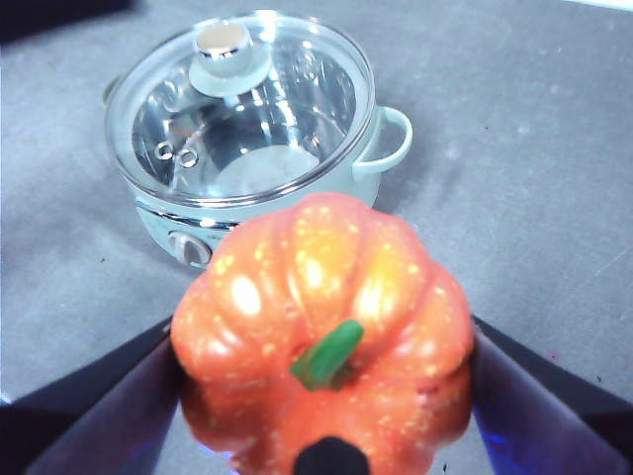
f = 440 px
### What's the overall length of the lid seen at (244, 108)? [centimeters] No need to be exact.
24

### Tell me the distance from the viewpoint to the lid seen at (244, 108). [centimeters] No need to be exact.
50

